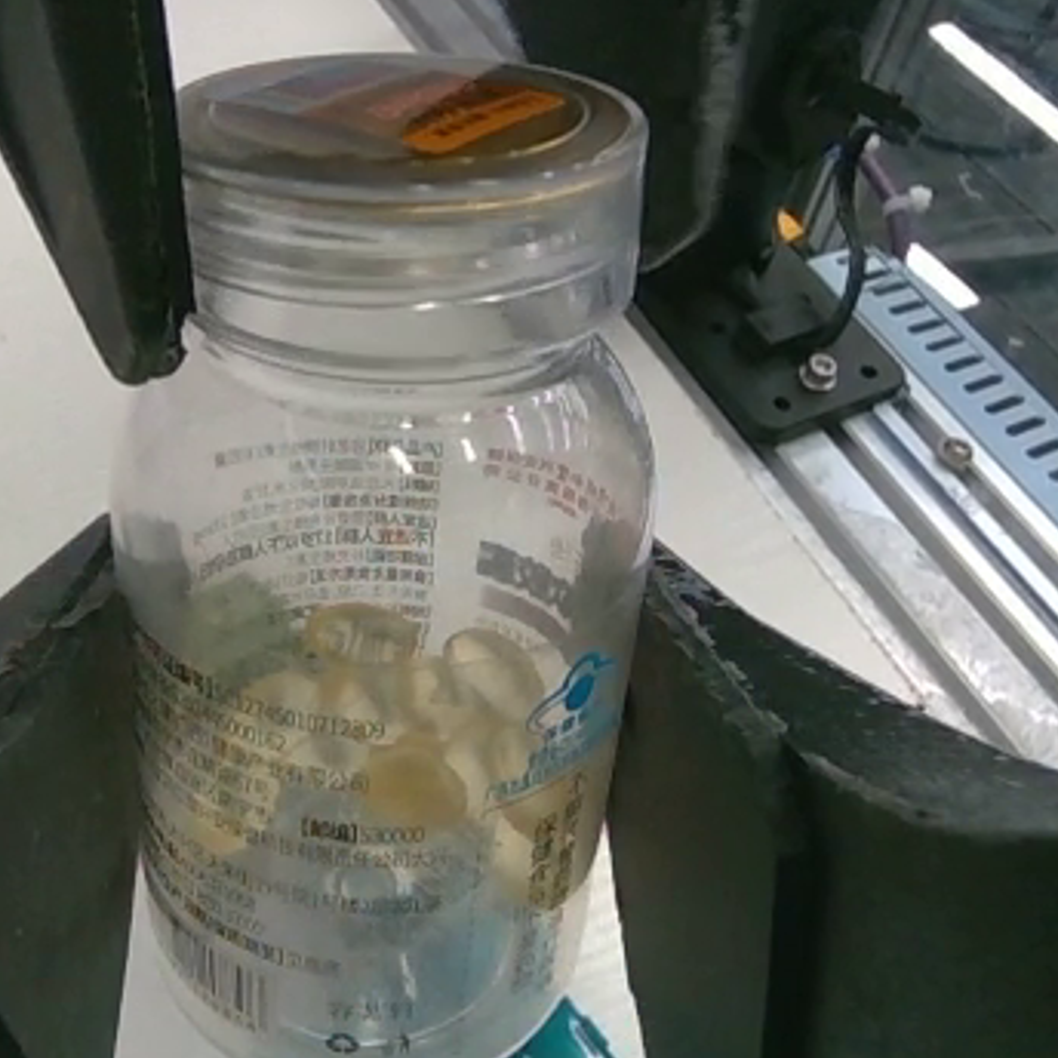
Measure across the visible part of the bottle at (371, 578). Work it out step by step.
True size ~ 4.6 cm
Edge pixels: (121, 578), (641, 578)
Size in the image = 641 - 121 = 520 px
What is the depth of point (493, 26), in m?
0.583
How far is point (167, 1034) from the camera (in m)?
0.292
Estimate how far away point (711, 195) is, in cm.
11.3
